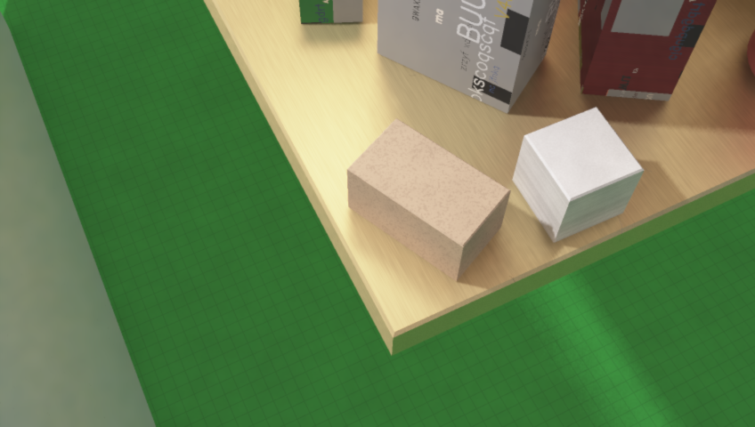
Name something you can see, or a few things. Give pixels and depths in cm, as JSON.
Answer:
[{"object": "cube", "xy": [576, 173], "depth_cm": 46.5}]

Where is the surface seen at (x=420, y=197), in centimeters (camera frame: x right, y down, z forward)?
(2.3, -0.9, 46.3)

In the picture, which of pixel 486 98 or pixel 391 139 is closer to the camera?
pixel 391 139

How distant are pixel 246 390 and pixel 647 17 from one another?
94.9 cm

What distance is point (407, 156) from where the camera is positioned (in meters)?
0.477

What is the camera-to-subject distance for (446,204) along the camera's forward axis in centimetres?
46.1

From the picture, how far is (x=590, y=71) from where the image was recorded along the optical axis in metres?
0.533

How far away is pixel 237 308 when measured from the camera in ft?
4.458

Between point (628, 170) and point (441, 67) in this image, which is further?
point (441, 67)

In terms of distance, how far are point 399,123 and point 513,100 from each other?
3.59 inches

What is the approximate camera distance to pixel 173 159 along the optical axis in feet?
4.921

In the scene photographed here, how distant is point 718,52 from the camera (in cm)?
57.1

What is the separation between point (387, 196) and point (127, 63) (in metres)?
1.264

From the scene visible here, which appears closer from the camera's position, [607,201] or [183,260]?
[607,201]

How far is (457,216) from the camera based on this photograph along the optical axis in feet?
1.501

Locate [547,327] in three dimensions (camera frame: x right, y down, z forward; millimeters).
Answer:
(262, 177, 1348)

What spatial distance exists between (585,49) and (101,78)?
4.026 ft

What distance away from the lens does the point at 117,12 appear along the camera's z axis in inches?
65.81
